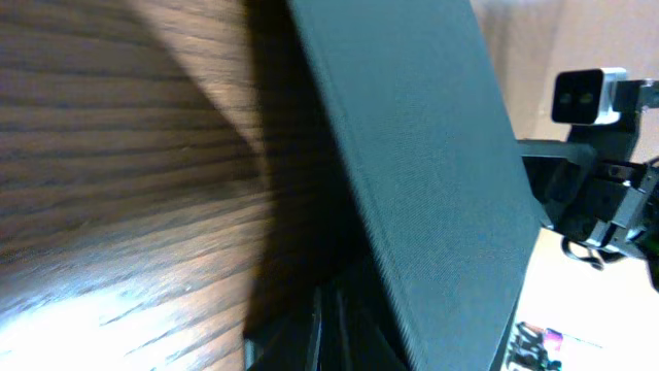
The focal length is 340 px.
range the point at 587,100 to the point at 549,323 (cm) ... 235.1
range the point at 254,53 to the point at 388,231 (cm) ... 7.3
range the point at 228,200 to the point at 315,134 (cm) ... 5.0
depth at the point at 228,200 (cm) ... 11.3
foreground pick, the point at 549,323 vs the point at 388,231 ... point at 388,231
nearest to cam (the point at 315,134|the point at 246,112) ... point at 246,112
